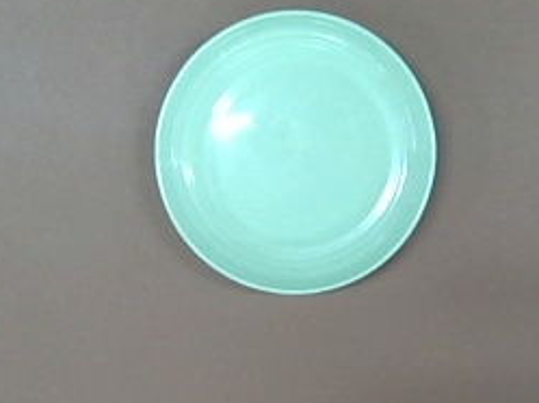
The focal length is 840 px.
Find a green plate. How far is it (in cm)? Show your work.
Location: (293, 128)
Edges: (296, 11), (296, 293)
Span in the image = 293 - 11 = 282 px
Physical span ~ 20.0 cm
Depth = focal length * physical span / span in the image = 840 * 20.0 / 282 = 59.6 cm
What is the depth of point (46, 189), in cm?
63.1
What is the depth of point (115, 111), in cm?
62.2
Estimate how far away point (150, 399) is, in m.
0.654
